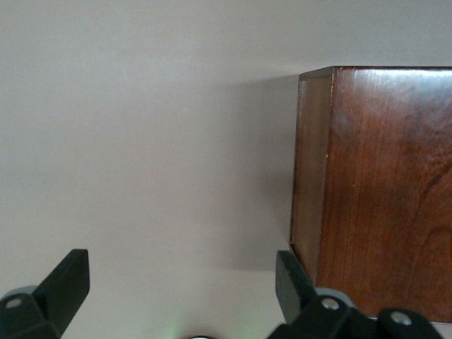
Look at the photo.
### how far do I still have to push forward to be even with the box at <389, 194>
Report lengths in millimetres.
The along-axis distance from the fingertips to the box at <389, 194> works out to 245 mm.

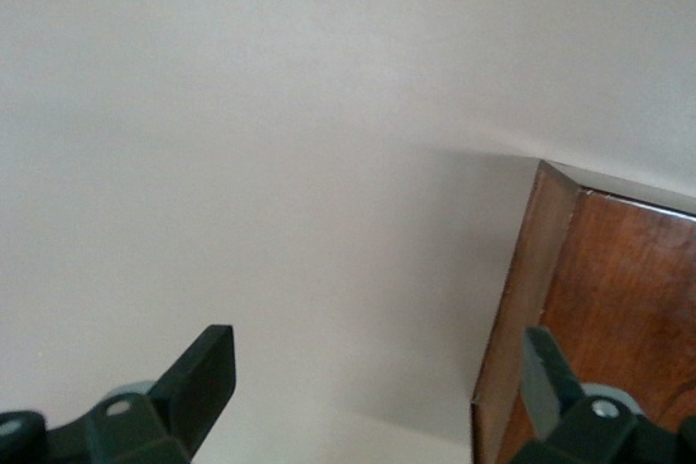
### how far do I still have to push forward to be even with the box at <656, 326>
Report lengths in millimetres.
The along-axis distance from the fingertips to the box at <656, 326> works out to 239 mm.

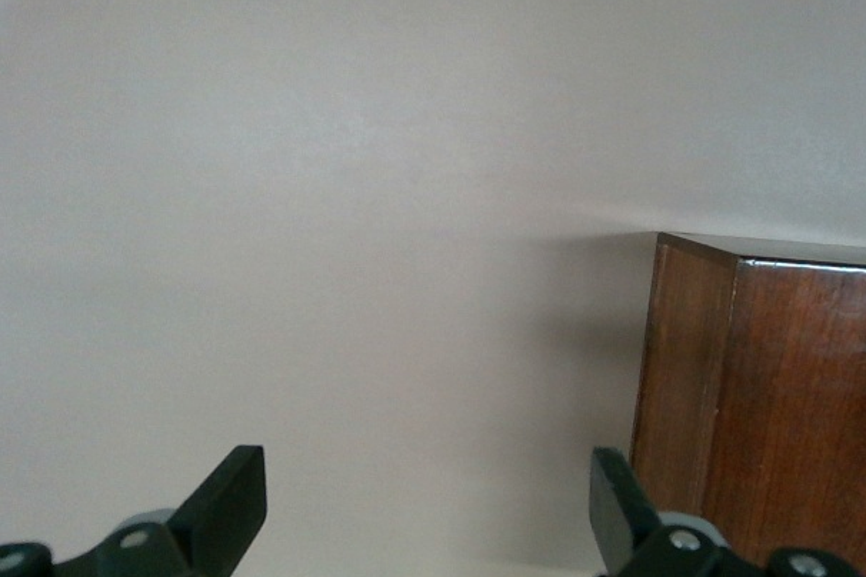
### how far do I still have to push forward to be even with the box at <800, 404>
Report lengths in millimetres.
The along-axis distance from the fingertips to the box at <800, 404> works out to 224 mm.

